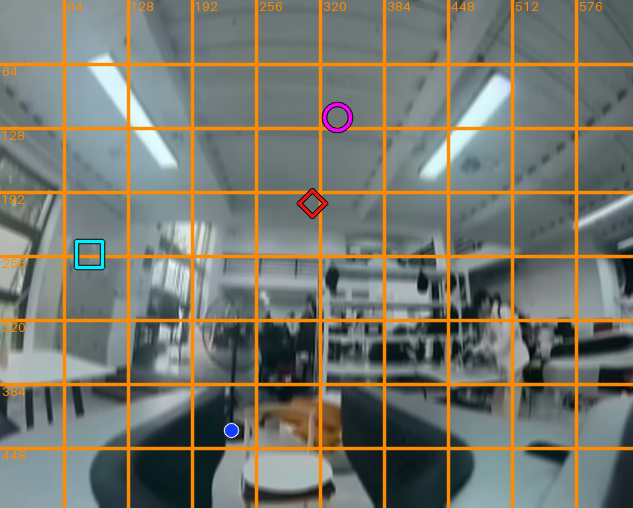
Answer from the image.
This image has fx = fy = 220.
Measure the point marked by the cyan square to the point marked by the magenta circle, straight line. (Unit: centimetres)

approximately 327cm

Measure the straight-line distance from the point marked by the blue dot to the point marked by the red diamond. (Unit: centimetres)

approximately 322cm

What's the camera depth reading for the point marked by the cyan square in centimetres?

approximately 198cm

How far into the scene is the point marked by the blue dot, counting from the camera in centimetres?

approximately 177cm

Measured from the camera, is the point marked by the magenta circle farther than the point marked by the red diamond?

no

